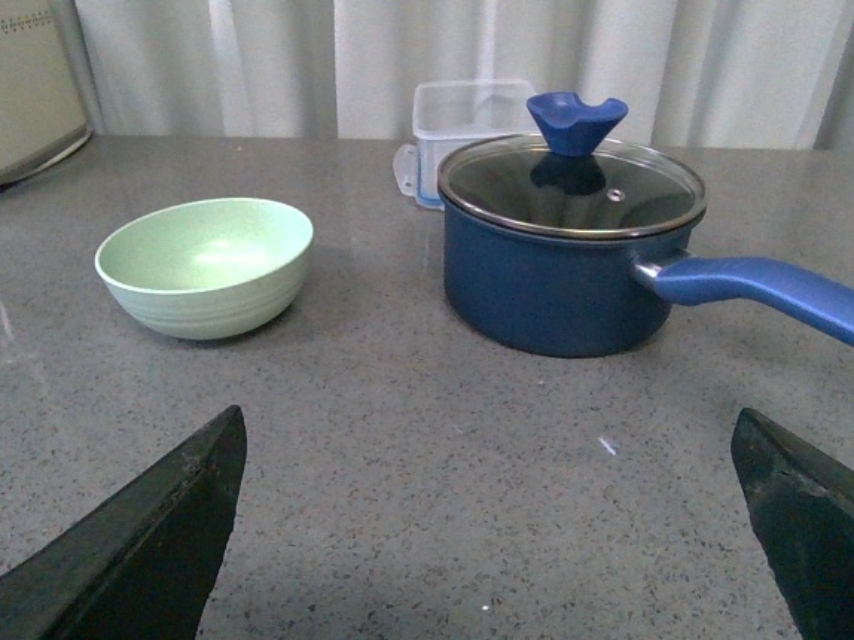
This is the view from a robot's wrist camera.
[request] Forward distance along the gripper's pointing direction, fingertips to the pale green bowl at (212, 268) in meters? Roughly is fine. Leave out the unit.
[reply] 0.30
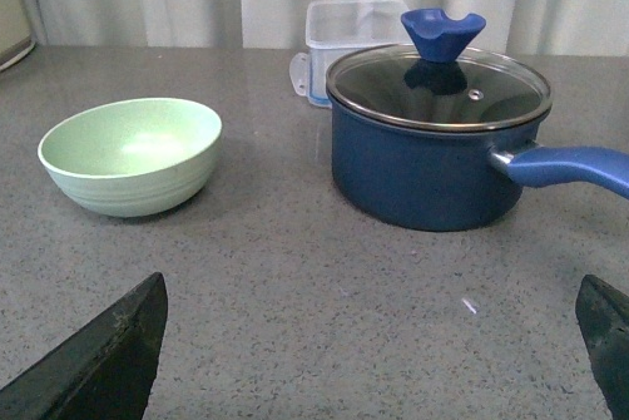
[request] Forward distance along the gripper's pointing direction, fingertips to the pale green bowl at (127, 157) in meters? Roughly is fine. Leave out the unit.
[reply] 0.30
